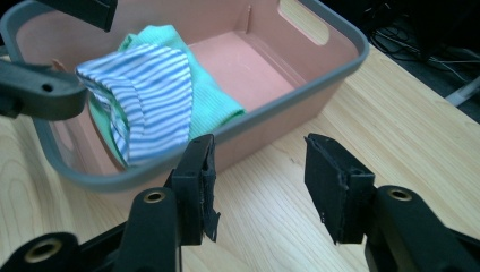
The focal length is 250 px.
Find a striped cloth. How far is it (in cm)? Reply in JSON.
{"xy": [137, 82], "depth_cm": 24.0}
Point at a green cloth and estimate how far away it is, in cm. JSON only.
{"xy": [215, 109], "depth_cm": 23.3}
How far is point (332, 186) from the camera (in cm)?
7.8
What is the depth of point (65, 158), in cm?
14.1
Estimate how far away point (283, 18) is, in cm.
29.7
